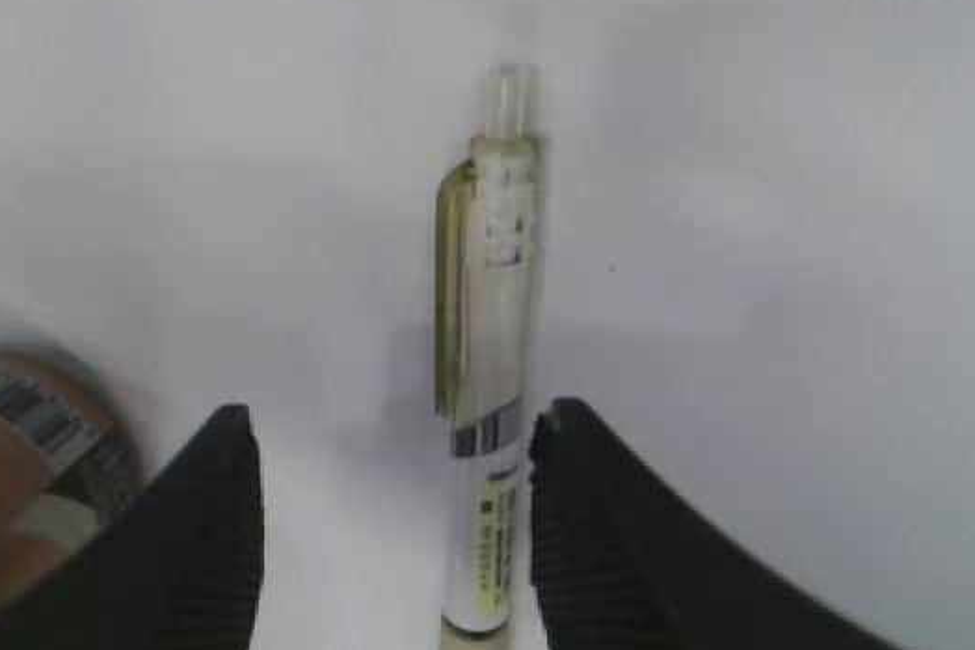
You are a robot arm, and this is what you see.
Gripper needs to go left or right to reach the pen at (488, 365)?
right

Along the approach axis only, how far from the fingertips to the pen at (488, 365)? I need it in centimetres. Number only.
2.3

